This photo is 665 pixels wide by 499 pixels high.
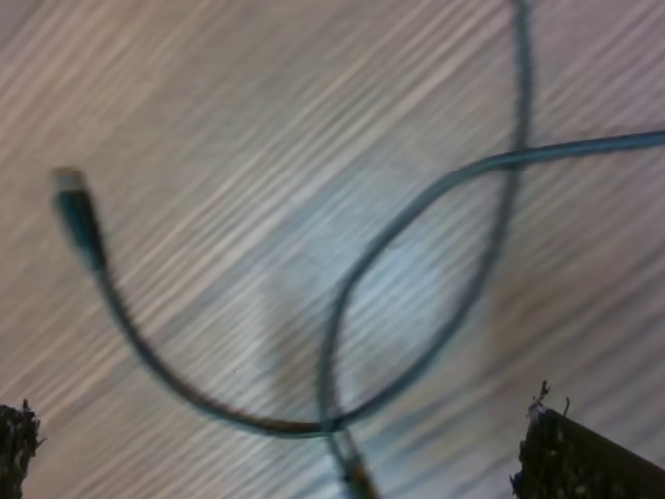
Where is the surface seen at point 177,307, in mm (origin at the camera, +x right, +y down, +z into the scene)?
(-65, 24, 205)

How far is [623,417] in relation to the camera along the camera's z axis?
17.0 cm

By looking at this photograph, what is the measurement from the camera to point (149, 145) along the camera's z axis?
213mm

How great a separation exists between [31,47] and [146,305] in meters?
0.142

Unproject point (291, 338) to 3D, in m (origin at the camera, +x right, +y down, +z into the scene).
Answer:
(-0.016, 0.034, 0.194)

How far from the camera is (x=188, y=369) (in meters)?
0.202

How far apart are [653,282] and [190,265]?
16.5 cm

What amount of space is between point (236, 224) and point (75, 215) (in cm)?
8.0

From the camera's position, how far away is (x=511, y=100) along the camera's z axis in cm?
18.3

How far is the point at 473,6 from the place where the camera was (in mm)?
188

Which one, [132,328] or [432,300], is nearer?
[432,300]

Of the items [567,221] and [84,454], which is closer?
[567,221]

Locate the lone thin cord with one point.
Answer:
(168, 378)

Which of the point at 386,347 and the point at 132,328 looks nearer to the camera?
the point at 386,347

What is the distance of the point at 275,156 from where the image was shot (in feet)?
0.658

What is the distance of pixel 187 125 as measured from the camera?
21.0cm

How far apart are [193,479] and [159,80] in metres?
0.169

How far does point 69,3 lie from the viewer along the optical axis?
0.748 feet
